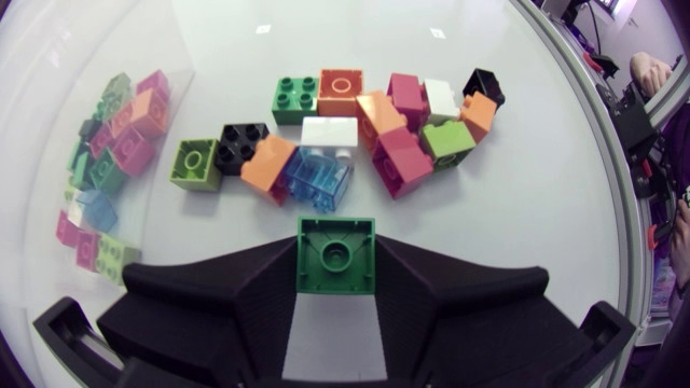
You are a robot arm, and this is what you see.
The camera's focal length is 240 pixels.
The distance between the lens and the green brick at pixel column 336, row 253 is 10 cm.
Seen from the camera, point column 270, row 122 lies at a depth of 18 cm.
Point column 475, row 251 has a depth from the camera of 14 cm.
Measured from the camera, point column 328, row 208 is 14 cm away.
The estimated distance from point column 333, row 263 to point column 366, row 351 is 7 cm.
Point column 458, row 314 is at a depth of 4 cm.
